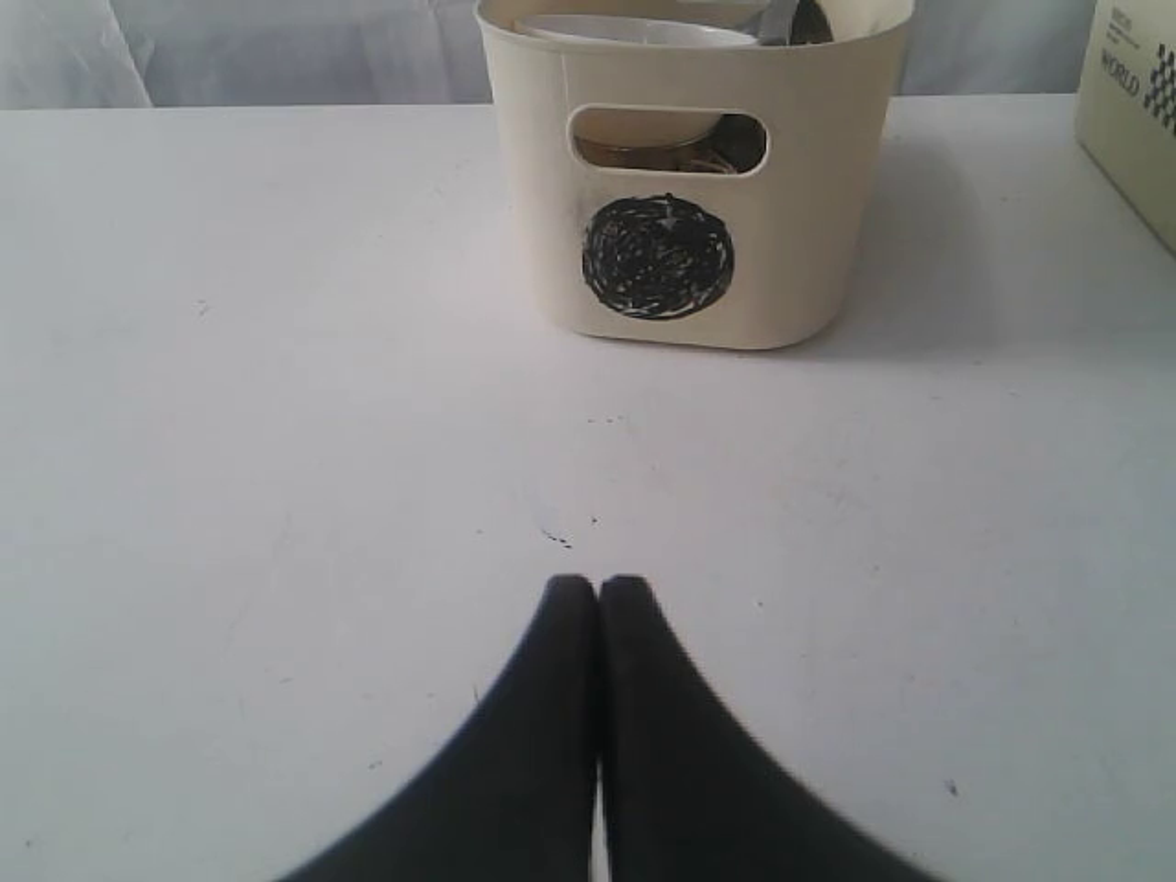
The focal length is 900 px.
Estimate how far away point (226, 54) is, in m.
0.750
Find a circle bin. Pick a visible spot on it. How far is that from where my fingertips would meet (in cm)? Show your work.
Where the fingertips would meet: at (597, 641), depth ≈ 12.0 cm
Circle bin: at (732, 261), depth ≈ 38.3 cm
Ahead = object depth - fingertip depth = 38.3 - 12.0 = 26.3 cm
Right of the fingertips ≈ 6.1 cm
Down from the fingertips ≈ -9.1 cm
Distance = √(ahead² + right² + down²) = √(26.3² + 6.1² + (-9.1)²) = 28.5 cm
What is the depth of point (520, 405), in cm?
39.8
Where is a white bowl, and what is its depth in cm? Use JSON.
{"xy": [651, 127], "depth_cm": 38.0}
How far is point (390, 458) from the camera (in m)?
0.375
